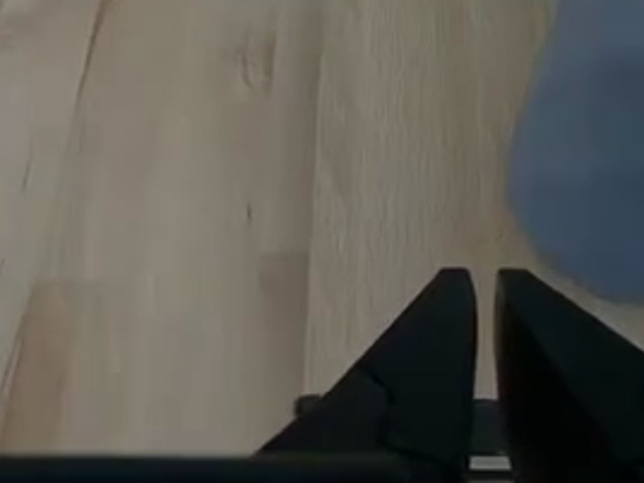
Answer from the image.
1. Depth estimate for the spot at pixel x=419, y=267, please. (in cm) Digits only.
21
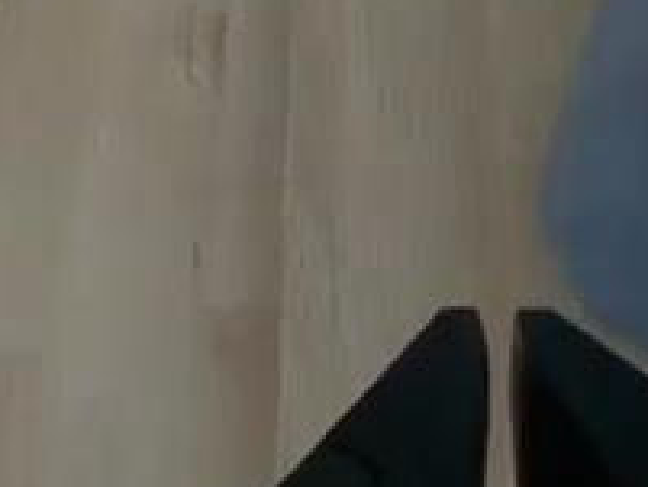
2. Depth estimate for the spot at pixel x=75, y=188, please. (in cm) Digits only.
38
